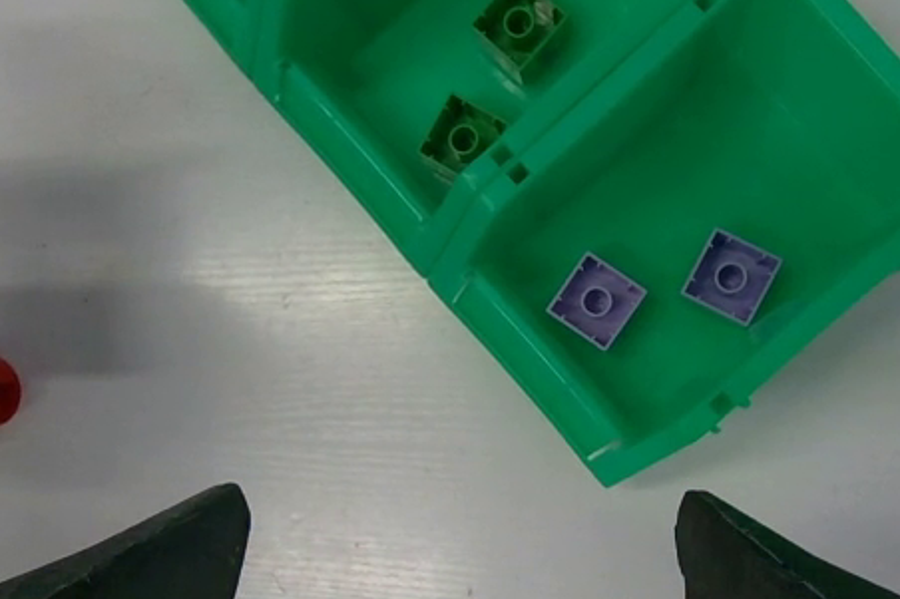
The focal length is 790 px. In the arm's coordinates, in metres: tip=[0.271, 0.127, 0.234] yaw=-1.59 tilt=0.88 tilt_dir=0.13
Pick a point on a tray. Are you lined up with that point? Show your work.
Tray: pixel (789, 317)
Where the gripper would land if lowered vertically: (560, 446)
Offset right in the picture ≈ 0.089 m
Offset up in the picture ≈ 0.052 m
Picture right, in the arm's axes = (cos(yaw), sin(yaw)) = (cos(-1.59), sin(-1.59)) = (-0.019, -1.000)
Picture up, in the arm's axes = (-sin(yaw), cos(yaw)) = (1.000, -0.019)
Move = offset right × picture right + offset up × picture up = 0.089 × (-0.019, -1.000) + 0.052 × (1.000, -0.019) = (0.050, -0.090) m
Target = tip + move = (0.271, 0.127) + (0.050, -0.090) = (0.321, 0.037) m
Length of the move = √(0.050² + (-0.090)²) = 0.103 m
Lined up (within 0.02 m)? 0.103 ≥ 0.02, so no
